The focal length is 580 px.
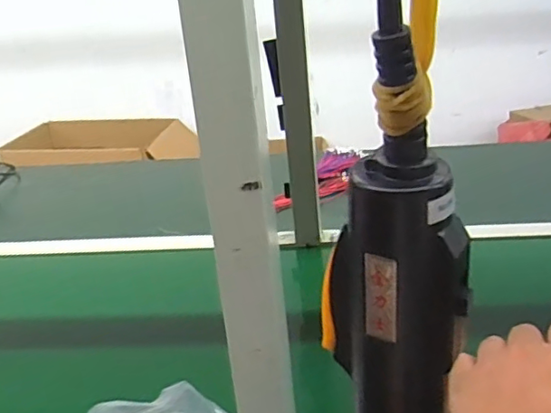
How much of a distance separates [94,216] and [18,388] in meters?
0.517

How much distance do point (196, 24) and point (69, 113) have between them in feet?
8.182

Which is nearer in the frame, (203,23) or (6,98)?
(203,23)

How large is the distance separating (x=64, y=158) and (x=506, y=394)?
2189 mm

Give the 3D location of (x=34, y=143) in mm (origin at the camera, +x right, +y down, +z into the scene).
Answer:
(-1072, -289, 2669)

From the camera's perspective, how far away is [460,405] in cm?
33.5

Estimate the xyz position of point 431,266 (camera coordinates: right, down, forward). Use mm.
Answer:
(46, 18, 170)

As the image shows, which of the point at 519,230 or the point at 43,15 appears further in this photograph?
the point at 43,15

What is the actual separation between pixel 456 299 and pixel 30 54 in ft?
9.029

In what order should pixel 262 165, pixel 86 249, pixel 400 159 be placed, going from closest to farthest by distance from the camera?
1. pixel 400 159
2. pixel 262 165
3. pixel 86 249

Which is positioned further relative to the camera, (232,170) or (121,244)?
(121,244)

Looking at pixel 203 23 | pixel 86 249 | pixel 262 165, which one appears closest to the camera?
pixel 203 23

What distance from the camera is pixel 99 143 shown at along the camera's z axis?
102.83 inches

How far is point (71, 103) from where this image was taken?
260.9 centimetres

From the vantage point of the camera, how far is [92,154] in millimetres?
2268

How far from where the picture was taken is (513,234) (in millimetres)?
876

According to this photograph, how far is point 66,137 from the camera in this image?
2.631 meters

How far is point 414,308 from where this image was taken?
7.02 inches

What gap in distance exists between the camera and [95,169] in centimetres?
136.4

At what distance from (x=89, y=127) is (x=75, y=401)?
6.166ft

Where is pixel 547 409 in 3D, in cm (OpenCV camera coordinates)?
(14.4, 10.7, 30.4)

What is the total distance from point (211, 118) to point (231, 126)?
0.014 m

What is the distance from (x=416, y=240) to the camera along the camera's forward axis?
0.169 metres
